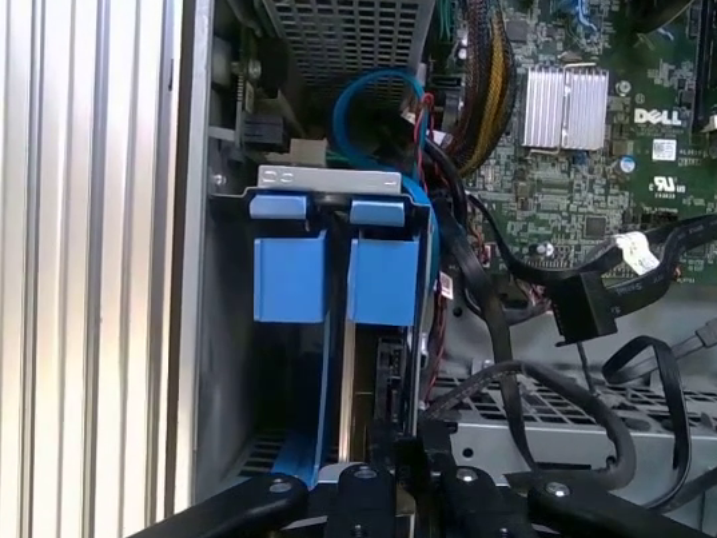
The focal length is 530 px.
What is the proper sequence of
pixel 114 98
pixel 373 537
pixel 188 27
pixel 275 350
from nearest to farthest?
pixel 373 537 < pixel 188 27 < pixel 275 350 < pixel 114 98

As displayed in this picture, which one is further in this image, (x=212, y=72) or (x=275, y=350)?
(x=275, y=350)

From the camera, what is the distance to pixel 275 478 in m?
0.11

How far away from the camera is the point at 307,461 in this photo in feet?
0.72

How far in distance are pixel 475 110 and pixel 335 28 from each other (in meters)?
0.07

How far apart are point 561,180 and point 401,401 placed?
18.3 centimetres

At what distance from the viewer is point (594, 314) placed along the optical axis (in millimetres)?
112

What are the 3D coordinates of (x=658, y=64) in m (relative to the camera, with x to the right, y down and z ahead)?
(0.166, -0.113, 0.289)

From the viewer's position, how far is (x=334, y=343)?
191mm

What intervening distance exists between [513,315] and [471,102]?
0.405 ft

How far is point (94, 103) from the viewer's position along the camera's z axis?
0.32m

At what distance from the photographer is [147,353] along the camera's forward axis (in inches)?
12.84

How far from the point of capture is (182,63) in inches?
5.95

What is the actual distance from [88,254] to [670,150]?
0.35 meters

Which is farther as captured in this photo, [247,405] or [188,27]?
[247,405]

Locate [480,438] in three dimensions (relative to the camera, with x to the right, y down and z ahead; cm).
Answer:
(5.1, 7.2, 22.1)

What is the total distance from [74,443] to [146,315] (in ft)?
0.31

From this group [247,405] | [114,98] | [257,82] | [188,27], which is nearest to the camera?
[188,27]

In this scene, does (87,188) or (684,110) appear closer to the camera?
(684,110)

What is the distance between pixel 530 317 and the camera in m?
0.29

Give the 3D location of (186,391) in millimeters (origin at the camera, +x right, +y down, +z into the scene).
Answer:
(-51, 36, 155)

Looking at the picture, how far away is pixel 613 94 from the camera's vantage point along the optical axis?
11.46 inches

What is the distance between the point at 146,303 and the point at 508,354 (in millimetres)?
225
